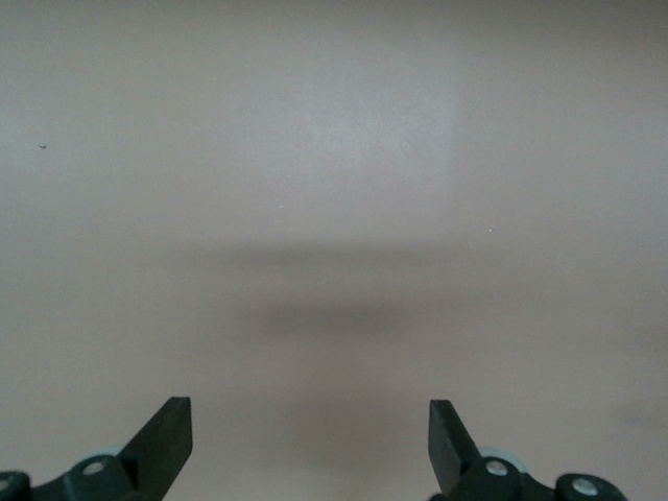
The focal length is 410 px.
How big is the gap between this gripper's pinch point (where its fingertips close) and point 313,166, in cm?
40.0

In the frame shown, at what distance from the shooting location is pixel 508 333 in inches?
21.97

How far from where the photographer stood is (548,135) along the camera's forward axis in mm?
512

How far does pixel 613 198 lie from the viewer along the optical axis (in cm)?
52.5

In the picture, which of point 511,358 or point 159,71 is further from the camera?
point 511,358

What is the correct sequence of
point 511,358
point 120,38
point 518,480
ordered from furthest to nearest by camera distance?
point 511,358 → point 120,38 → point 518,480

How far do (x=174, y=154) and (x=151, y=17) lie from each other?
0.547 feet

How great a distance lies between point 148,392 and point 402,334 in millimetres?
374

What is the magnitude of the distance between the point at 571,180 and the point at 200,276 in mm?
506

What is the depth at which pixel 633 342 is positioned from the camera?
55.8 centimetres

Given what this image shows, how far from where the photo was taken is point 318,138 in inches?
20.33

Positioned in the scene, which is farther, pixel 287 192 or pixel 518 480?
pixel 287 192

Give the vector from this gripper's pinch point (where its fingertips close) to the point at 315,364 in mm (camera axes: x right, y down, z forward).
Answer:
(-20, 92, 406)

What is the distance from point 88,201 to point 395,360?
18.43 inches

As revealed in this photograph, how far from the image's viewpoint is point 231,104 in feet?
1.68

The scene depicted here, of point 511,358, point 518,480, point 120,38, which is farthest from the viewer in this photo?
point 511,358

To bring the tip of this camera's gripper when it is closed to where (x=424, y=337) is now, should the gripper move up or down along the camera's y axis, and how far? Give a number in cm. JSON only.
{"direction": "down", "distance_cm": 5.2}

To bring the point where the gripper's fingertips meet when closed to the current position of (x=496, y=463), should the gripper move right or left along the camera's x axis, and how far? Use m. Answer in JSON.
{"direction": "right", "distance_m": 0.051}

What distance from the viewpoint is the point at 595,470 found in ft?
1.95

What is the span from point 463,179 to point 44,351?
63.0cm

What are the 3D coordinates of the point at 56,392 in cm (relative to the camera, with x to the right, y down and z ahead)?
(-40.8, 20.1, 58.3)

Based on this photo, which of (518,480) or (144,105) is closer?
(518,480)

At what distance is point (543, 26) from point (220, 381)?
0.63 m

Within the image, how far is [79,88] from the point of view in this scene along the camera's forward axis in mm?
509

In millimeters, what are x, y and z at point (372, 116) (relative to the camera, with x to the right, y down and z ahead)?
(44, -175, 511)

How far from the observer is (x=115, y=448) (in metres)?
0.60

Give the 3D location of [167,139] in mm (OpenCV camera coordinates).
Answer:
(-219, -149, 519)
